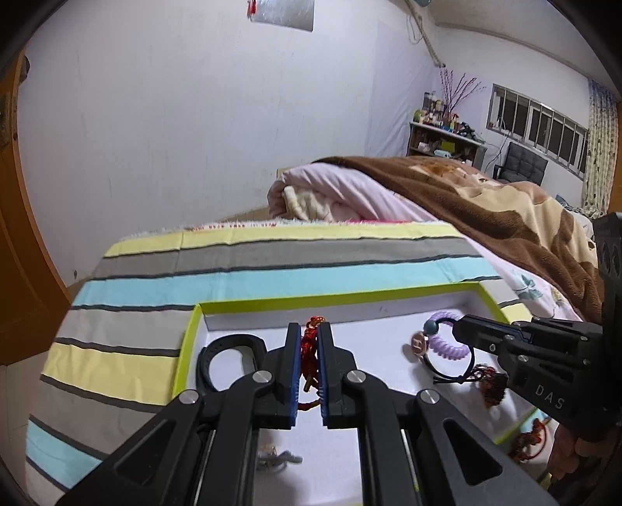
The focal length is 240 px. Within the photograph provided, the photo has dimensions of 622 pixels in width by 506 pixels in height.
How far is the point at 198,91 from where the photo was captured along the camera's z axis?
0.776 meters

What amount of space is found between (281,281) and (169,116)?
3.379ft

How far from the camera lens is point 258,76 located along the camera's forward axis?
0.897m

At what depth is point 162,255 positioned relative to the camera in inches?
10.61

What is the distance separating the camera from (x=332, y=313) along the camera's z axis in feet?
0.653

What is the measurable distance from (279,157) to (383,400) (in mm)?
1381

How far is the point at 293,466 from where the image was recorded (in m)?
0.110

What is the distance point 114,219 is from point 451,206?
1310 millimetres

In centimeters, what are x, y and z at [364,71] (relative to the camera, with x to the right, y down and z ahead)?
(39.9, -137.4, 122.6)

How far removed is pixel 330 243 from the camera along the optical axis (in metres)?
0.306

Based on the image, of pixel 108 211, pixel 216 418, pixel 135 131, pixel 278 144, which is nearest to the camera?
pixel 216 418

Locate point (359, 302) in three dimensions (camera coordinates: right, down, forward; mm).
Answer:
(45, 30, 199)

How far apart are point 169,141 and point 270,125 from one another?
538 millimetres

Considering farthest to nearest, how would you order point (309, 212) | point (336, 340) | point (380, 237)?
1. point (309, 212)
2. point (380, 237)
3. point (336, 340)

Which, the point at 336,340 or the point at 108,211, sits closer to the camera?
the point at 336,340

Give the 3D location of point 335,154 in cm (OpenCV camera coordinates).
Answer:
(19.3, -77.3, 151.0)

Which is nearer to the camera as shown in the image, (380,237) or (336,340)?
(336,340)

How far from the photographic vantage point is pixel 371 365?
0.565 feet

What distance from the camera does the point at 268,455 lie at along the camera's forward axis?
0.108 m

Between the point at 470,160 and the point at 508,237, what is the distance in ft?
5.719

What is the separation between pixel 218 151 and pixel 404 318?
114.2 cm

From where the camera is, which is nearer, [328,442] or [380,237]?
[328,442]

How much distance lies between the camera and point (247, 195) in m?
1.261
